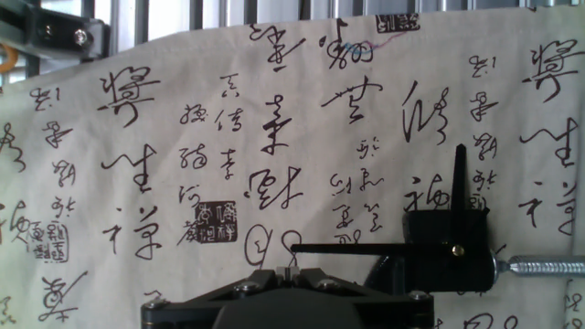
Where along the depth axis is the clock at (446, 263), counting from the camera? Answer in mm. No need to be exact. 274 mm
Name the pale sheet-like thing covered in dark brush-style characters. Cloth with calligraphy print
What is the distance between the camera and point (469, 258)? Answer in mm. No need to be exact. 275 mm
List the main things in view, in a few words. Gripper, calligraphy cloth, clock movement with hands, threaded rod, ridged metallic surface
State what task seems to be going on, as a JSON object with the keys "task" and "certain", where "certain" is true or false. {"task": "reaching toward a black clock mechanism with hands on a cloth, perhaps to pick it up", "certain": false}
If I'm looking through this camera, how far away is point (551, 39)? Answer in mm. No need to be exact. 299 mm
